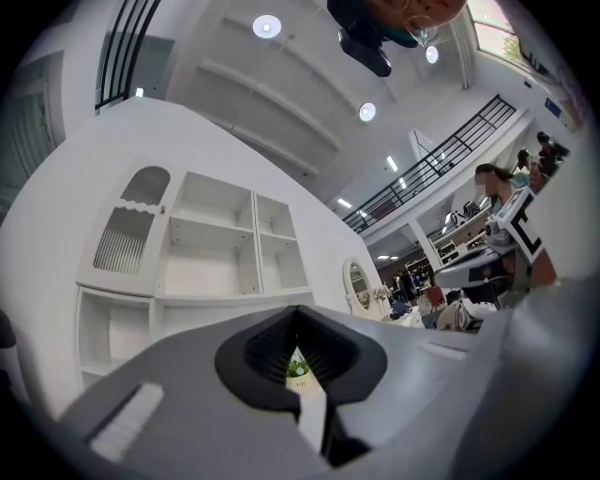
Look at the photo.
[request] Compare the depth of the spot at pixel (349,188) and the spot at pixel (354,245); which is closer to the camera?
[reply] spot at pixel (354,245)
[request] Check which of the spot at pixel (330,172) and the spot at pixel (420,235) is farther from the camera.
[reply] spot at pixel (330,172)
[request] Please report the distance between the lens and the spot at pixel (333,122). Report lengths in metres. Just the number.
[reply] 4.17
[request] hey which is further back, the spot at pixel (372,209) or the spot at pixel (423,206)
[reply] spot at pixel (372,209)
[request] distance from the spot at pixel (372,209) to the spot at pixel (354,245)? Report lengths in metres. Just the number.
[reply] 3.10
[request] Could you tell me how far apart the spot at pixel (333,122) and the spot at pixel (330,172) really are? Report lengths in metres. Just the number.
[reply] 1.93
